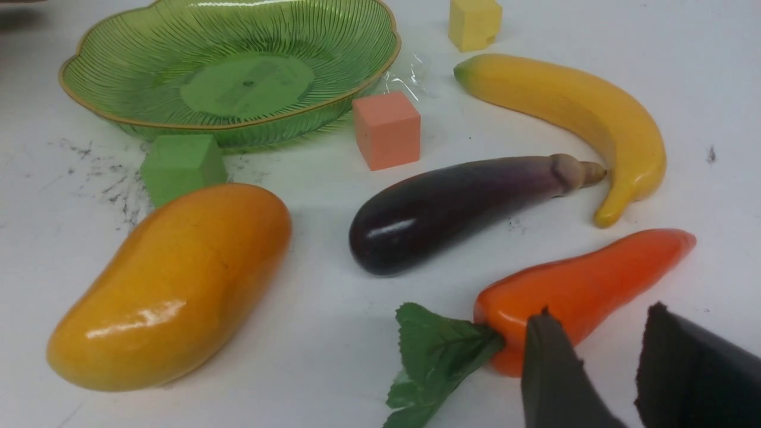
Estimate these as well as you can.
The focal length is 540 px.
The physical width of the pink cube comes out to 4.4 centimeters.
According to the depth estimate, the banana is 37.1 centimeters from the camera.
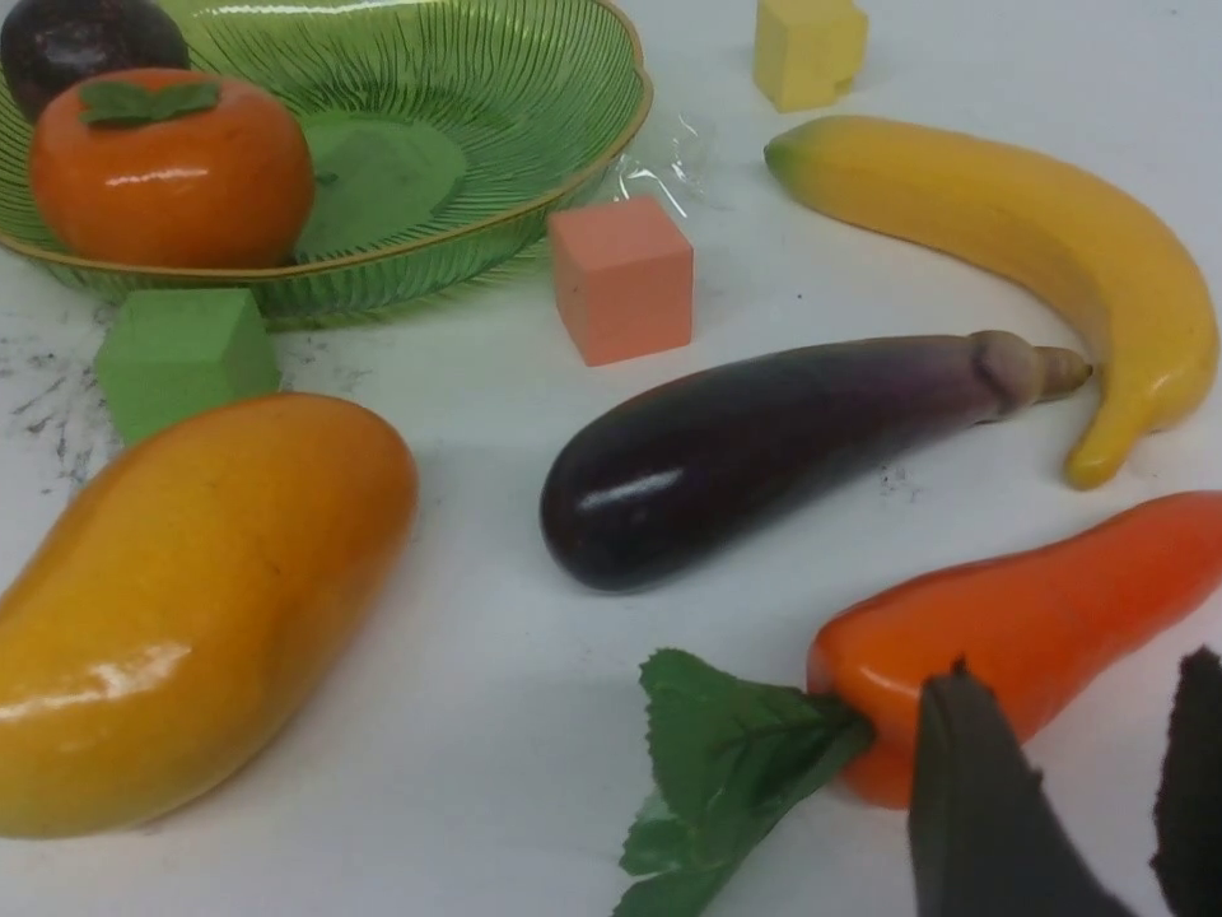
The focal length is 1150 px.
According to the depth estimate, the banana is 37.2 centimeters from the camera.
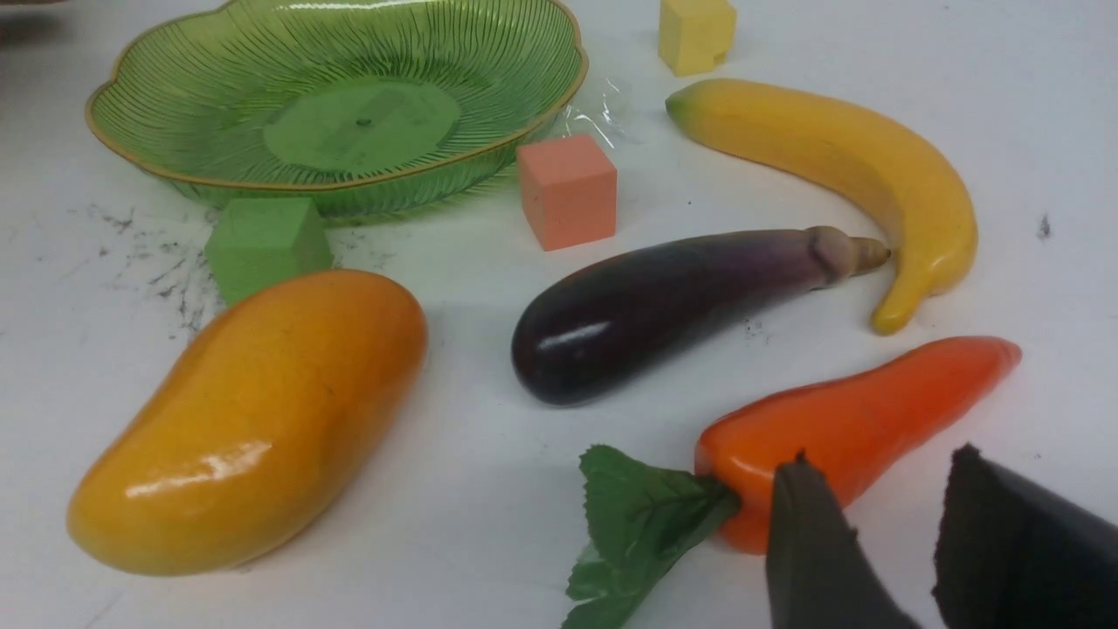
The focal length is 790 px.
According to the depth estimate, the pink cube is 33.4 centimeters from the camera.
